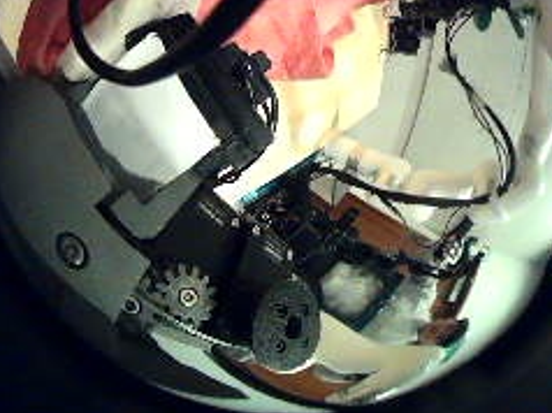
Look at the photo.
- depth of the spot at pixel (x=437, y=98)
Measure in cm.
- 71.0 centimeters
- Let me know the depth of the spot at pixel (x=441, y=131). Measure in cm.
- 85.1 centimeters
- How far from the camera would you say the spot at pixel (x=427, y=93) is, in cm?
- 73.2 centimeters
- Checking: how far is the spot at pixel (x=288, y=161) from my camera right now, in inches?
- 19.5 inches
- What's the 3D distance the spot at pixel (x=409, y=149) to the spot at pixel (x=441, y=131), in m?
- 0.309 meters
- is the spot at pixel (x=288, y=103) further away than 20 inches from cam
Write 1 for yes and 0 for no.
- 0
